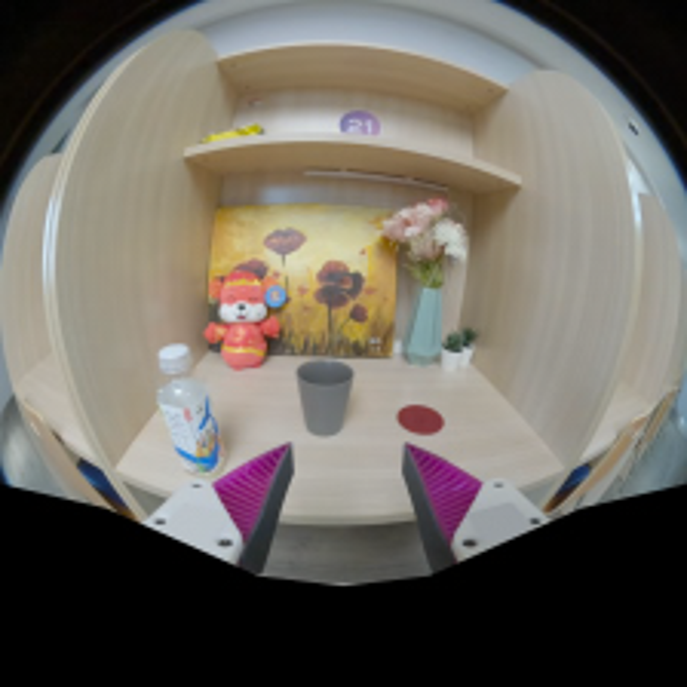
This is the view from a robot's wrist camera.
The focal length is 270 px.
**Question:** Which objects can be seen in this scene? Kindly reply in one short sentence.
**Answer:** The scene contains a bottle, a grey cup, a red disc, a plush toy, a flower painting, a vase of flowers and small potted plants.

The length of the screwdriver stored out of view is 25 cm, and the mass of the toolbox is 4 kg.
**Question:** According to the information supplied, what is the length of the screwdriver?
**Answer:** 25 cm

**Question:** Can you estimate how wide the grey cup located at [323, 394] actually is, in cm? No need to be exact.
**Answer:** 7 cm

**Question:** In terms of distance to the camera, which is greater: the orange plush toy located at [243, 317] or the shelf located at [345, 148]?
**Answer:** the orange plush toy

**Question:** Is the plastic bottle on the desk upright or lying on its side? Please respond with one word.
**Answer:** Upright

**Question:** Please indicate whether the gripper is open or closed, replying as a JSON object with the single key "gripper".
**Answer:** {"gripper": "open"}

